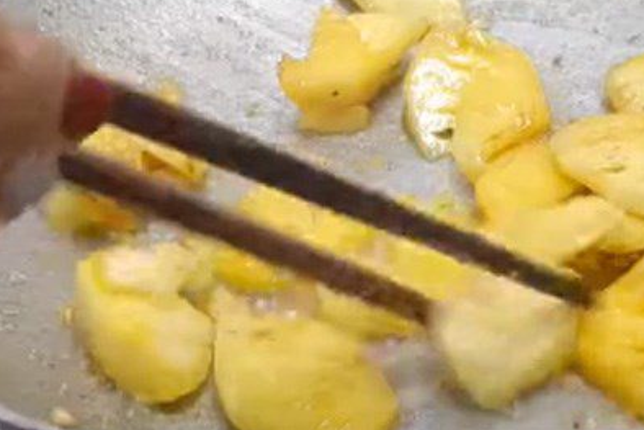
Query: Depth estimate for the wooden chopstick at 329,187, please.
Result: 65.7 cm
